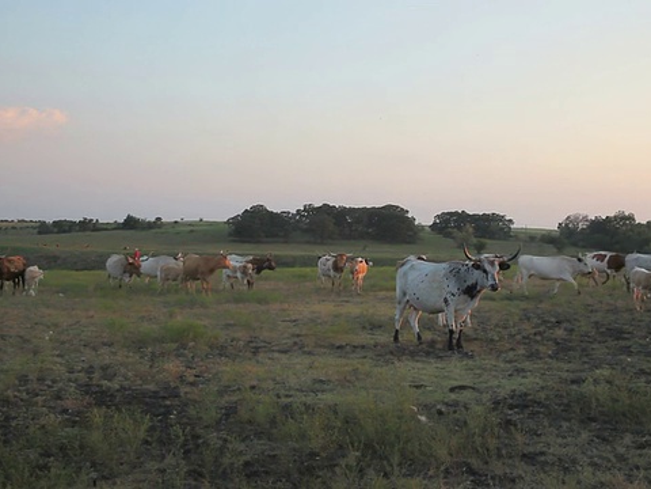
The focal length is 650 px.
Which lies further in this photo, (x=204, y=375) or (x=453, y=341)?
(x=453, y=341)

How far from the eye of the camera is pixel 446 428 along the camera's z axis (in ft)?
22.6

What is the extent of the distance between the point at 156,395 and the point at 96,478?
9.21ft

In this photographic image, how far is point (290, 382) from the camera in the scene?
938 centimetres

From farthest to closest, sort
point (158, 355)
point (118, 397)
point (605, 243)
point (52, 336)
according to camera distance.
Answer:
point (605, 243) → point (52, 336) → point (158, 355) → point (118, 397)

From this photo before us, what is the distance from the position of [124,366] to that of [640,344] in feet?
31.8

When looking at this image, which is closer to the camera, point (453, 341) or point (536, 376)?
point (536, 376)

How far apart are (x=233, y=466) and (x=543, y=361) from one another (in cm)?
659

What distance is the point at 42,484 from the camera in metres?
5.59

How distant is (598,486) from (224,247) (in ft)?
210

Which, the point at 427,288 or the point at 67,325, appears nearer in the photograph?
the point at 427,288

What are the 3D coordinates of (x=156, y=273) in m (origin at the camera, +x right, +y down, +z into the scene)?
(-6.76, 1.17, 26.48)

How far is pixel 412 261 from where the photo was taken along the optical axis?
14.1 meters

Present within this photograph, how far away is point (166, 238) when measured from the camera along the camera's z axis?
79.0 metres

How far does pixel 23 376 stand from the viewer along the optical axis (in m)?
9.76

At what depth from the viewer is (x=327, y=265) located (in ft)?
90.0

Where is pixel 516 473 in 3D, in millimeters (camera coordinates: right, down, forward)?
(1743, 2091, 5837)

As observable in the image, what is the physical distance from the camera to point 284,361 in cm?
1100

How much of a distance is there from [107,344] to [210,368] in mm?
3385

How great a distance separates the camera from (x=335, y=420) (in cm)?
715

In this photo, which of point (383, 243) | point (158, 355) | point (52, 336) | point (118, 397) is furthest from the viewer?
point (383, 243)

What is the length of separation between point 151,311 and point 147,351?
21.0 feet

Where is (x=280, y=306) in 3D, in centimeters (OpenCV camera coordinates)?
(-134, 184, 1943)
